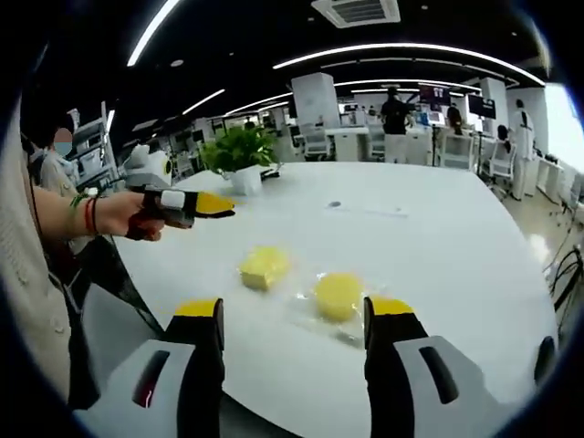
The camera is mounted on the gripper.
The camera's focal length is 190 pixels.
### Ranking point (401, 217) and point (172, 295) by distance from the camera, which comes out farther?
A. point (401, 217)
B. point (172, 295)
A. point (401, 217)

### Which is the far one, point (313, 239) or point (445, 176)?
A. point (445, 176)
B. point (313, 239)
A. point (445, 176)

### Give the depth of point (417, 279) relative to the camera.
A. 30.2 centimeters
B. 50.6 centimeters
A. 30.2 centimeters

